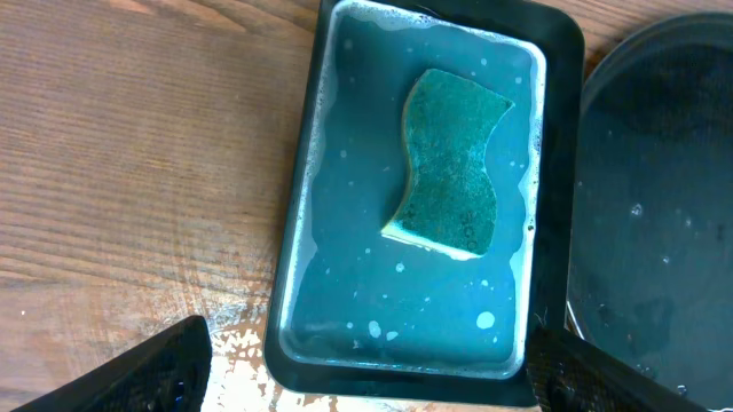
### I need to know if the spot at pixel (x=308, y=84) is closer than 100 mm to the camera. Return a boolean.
false

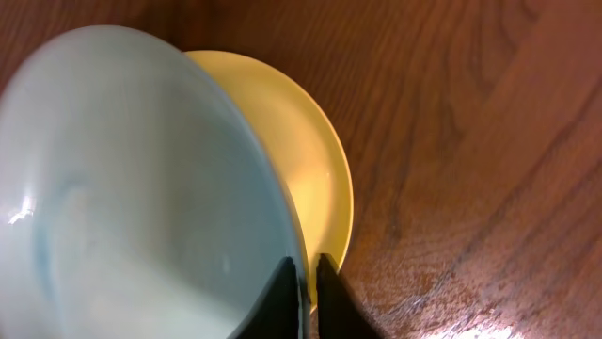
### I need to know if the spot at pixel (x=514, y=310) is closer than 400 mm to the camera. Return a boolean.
true

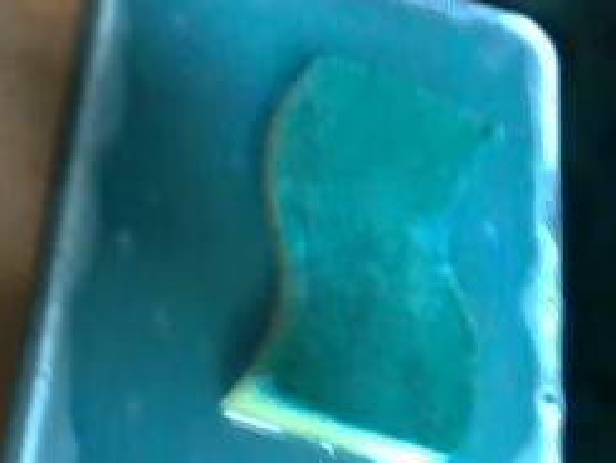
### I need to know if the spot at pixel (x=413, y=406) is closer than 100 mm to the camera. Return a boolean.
false

